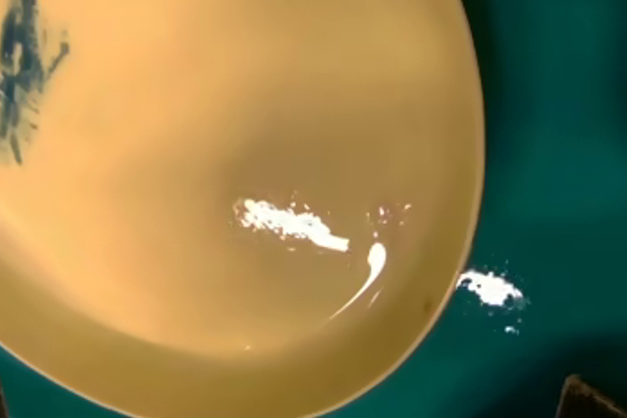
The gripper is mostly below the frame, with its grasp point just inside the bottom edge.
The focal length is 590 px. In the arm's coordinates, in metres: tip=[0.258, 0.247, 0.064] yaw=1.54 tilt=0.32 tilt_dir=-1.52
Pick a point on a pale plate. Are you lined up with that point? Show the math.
Pale plate: pixel (148, 56)
Spot straight below the gripper: (359, 222)
Error right in the picture ≈ -0.058 m
Error up in the picture ≈ 0.037 m
Picture right, in the arm's axes = (cos(yaw), sin(yaw)) = (cos(1.54), sin(1.54)) = (0.031, 1.000)
Picture up, in the arm's axes = (-sin(yaw), cos(yaw)) = (-1.000, 0.031)
Move = error right × picture right + error up × picture up = -0.058 × (0.031, 1.000) + 0.037 × (-1.000, 0.031) = (-0.039, -0.057) m
Goal = tip + move = (0.258, 0.247) + (-0.039, -0.057) = (0.219, 0.190) m
Distance to move = √((-0.039)² + (-0.057)²) = 0.069 m
Lined up (within 0.02 m)? 0.069 ≥ 0.02, so no
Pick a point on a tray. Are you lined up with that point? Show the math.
Tray: pixel (593, 294)
Spot straight below the gripper: (359, 222)
Error right in the picture ≈ 0.058 m
Error up in the picture ≈ -0.011 m
Picture right, in the arm's axes = (cos(yaw), sin(yaw)) = (cos(1.54), sin(1.54)) = (0.031, 1.000)
Picture up, in the arm's axes = (-sin(yaw), cos(yaw)) = (-1.000, 0.031)
Move = error right × picture right + error up × picture up = 0.058 × (0.031, 1.000) + (-0.011) × (-1.000, 0.031) = (0.013, 0.058) m
Goal = tip + move = (0.258, 0.247) + (0.013, 0.058) = (0.271, 0.305) m
Distance to move = √(0.013² + 0.058²) = 0.059 m
Lined up (within 0.02 m)? 0.059 ≥ 0.02, so no
